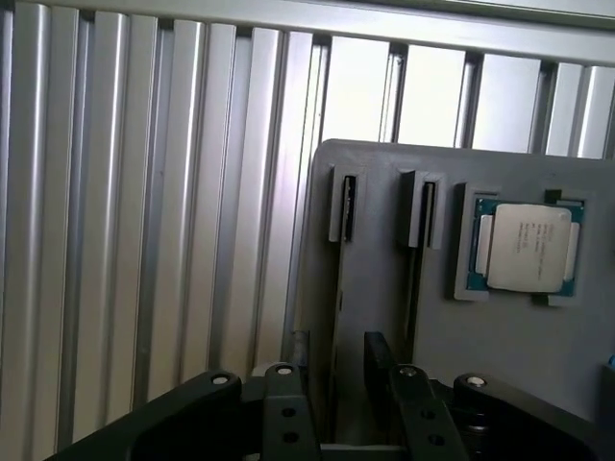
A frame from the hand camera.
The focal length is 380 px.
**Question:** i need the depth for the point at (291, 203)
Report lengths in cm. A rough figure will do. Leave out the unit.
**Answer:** 20

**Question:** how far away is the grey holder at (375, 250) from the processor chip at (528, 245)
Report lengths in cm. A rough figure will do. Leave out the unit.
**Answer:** 7

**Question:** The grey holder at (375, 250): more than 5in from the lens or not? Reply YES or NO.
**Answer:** YES.

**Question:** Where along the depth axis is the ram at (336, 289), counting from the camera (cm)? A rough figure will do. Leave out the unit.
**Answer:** 19

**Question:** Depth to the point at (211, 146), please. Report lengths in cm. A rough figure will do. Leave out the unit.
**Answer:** 20

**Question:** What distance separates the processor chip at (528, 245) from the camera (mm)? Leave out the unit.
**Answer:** 180

